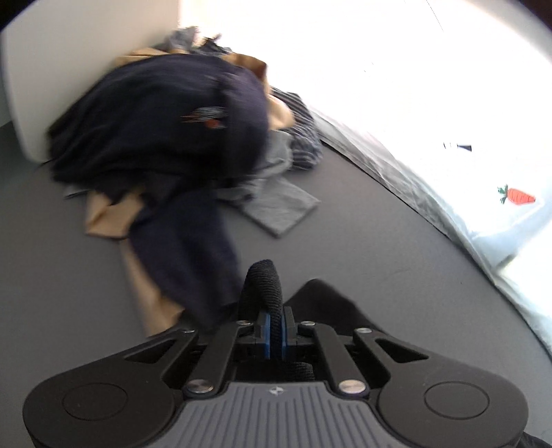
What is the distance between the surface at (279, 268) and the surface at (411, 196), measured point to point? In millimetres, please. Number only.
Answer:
303
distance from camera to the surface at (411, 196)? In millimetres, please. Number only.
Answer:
421
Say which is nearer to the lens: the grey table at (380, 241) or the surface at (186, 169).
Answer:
surface at (186, 169)
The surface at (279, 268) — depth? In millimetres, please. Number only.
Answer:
289
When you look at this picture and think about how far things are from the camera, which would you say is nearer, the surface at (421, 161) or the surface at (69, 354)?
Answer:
surface at (69, 354)
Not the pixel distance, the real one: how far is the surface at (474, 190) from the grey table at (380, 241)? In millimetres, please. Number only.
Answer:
197
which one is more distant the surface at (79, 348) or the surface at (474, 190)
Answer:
surface at (474, 190)
